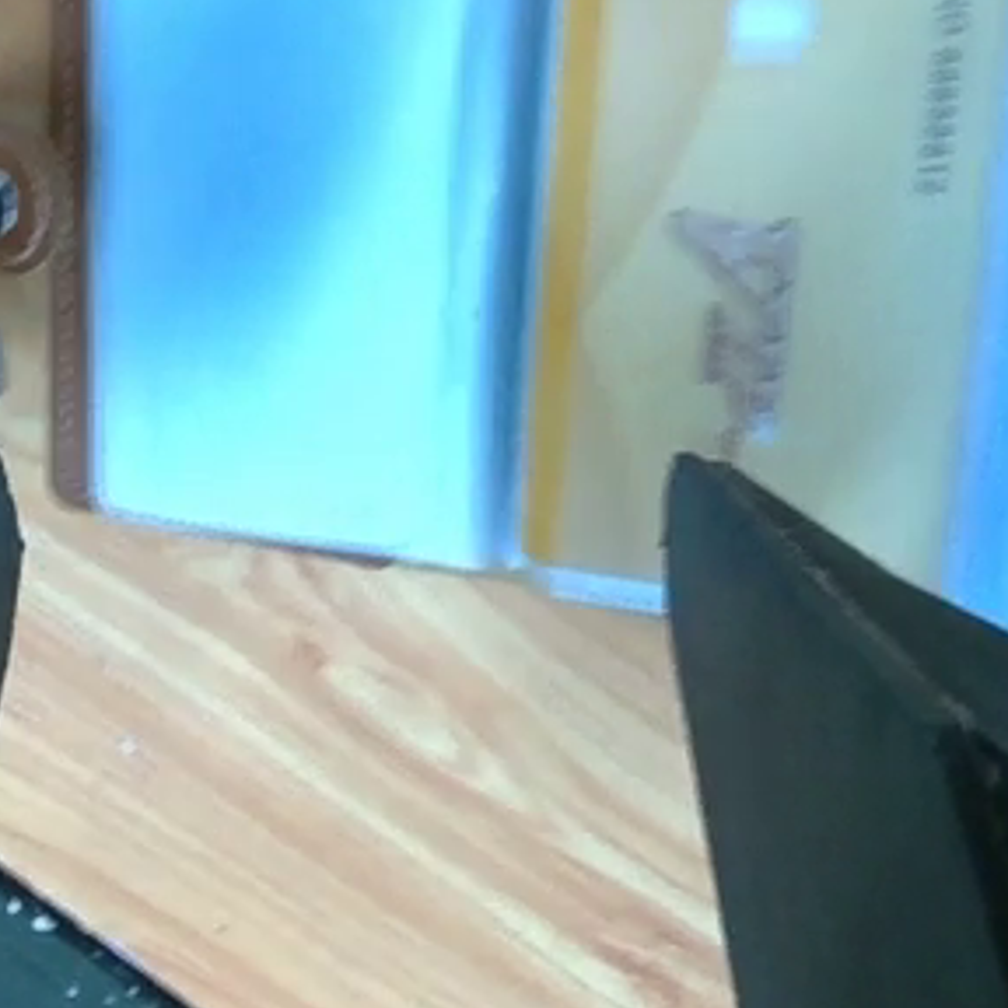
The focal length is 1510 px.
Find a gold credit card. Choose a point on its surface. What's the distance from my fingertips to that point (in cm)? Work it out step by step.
Where the fingertips would meet: pixel (278, 503), depth: about 14.9 cm
Gold credit card: pixel (782, 64), depth: about 18.7 cm
Ahead = object depth - fingertip depth = 18.7 - 14.9 = 3.8 cm
Right of the fingertips: about 6.1 cm
Down from the fingertips: about -5.0 cm
Total distance = sqrt(ahead^2 + right^2 + down^2) = sqrt(3.8^2 + 6.1^2 + (-5.0)^2) = 8.8 cm
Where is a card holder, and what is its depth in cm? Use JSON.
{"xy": [596, 169], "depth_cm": 19.7}
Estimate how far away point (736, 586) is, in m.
0.120
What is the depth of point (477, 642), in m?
0.231
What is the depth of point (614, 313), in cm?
20.0
